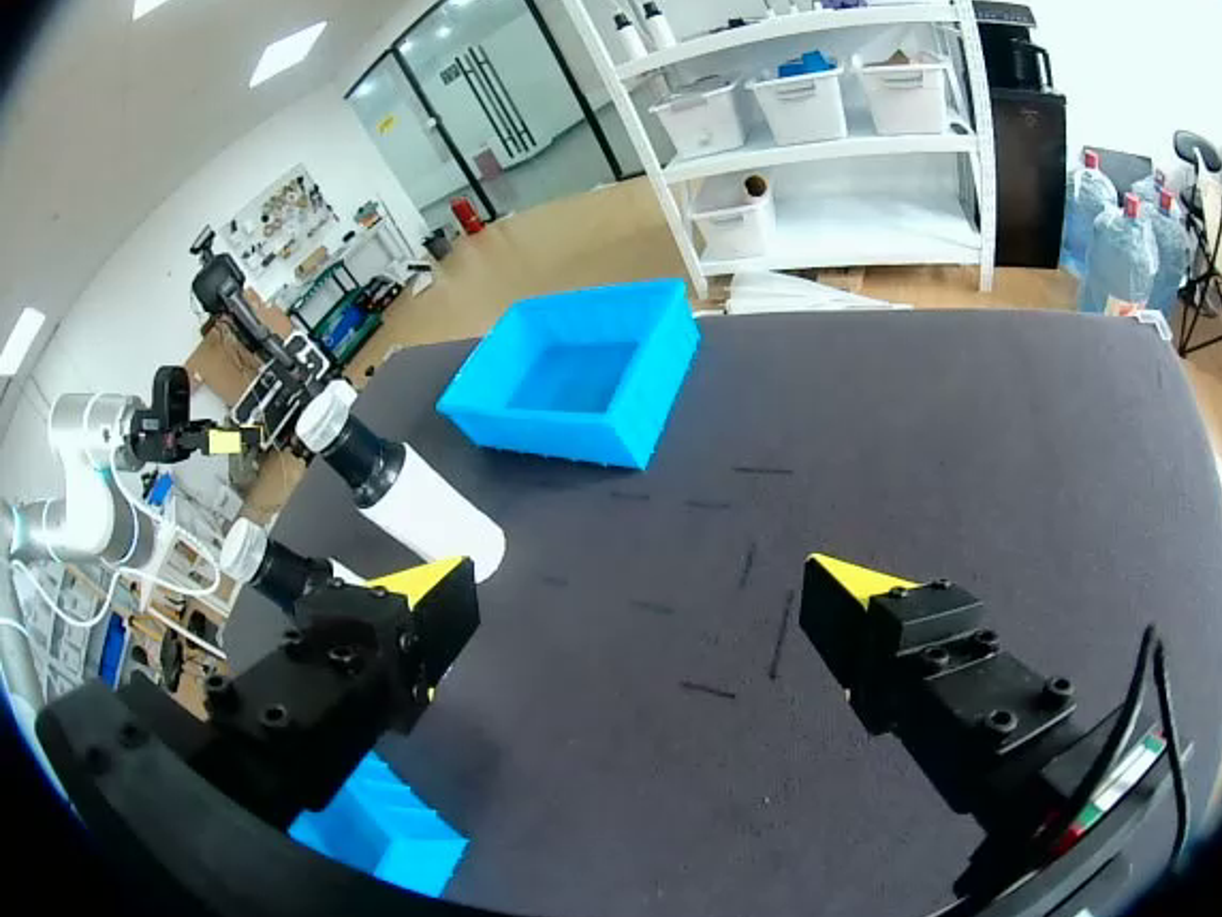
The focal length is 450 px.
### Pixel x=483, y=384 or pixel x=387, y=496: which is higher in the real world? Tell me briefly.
Pixel x=387, y=496 is higher.

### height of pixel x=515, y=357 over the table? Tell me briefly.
It's 2.9 centimetres up.

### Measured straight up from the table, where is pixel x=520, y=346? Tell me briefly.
It's 3.1 centimetres up.

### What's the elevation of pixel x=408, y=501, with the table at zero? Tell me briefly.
Its height is 11.0 centimetres.

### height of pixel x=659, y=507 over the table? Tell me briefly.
Its height is 0.0 centimetres.

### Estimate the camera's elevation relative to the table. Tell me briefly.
The camera is at 27.8 centimetres.

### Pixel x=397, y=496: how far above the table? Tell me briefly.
Its height is 11.9 centimetres.

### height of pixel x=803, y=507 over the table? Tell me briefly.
It's 0.0 centimetres up.

